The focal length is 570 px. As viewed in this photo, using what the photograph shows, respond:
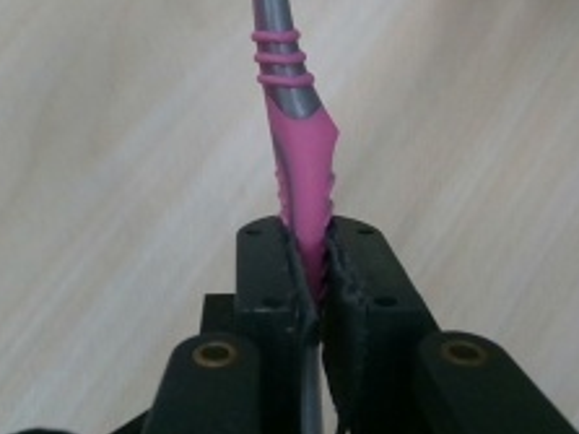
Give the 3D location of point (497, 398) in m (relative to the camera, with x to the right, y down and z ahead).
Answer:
(0.023, 0.020, 0.063)

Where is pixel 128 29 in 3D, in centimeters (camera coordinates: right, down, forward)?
(-5.5, -6.3, 18.9)

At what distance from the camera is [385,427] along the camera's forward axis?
0.081m

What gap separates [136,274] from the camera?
0.171m

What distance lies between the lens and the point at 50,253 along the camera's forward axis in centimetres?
17.2

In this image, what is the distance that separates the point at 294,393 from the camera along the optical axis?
79mm

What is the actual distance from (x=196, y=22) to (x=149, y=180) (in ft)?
0.187

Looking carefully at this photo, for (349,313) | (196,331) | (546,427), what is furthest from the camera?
(196,331)

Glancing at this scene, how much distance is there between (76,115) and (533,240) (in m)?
0.149

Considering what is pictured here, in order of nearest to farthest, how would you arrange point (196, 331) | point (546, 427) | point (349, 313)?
point (546, 427) → point (349, 313) → point (196, 331)

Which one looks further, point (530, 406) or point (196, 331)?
point (196, 331)

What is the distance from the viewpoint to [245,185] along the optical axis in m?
0.177

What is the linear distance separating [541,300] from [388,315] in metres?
0.111

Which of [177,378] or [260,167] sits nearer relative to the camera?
[177,378]

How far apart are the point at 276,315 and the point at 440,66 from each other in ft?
0.443

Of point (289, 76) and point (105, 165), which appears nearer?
point (289, 76)

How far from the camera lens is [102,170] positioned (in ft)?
0.584

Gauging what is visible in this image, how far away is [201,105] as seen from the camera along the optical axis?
18.3 cm

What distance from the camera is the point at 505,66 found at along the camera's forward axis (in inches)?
7.30

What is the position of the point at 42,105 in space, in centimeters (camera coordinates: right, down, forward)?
(-8.2, -3.7, 18.3)

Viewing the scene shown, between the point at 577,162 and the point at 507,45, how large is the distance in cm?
4.4

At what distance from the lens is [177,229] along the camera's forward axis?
17.4 centimetres

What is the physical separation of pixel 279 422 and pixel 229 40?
0.141 metres
